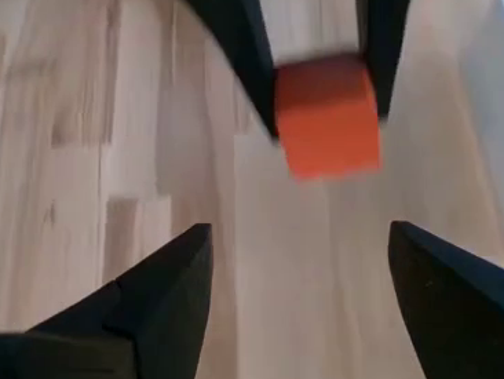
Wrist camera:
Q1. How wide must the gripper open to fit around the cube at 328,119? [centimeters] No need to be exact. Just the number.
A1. 3

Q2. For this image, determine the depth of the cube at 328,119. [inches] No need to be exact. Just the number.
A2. 6

